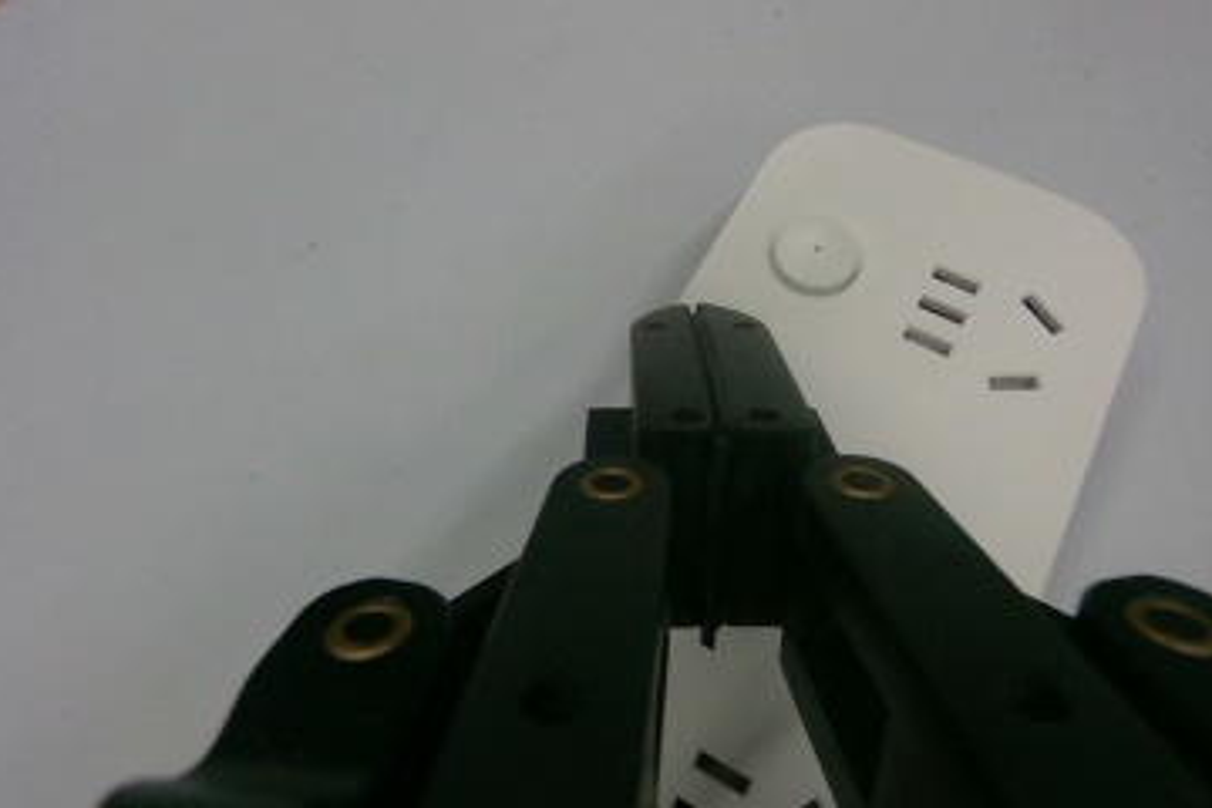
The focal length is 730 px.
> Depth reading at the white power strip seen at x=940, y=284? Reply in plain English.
That's 12.5 cm.
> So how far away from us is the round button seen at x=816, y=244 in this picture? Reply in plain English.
Around 12.8 cm.
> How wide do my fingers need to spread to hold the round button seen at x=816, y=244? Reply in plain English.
Around 1.5 cm, I'd say.
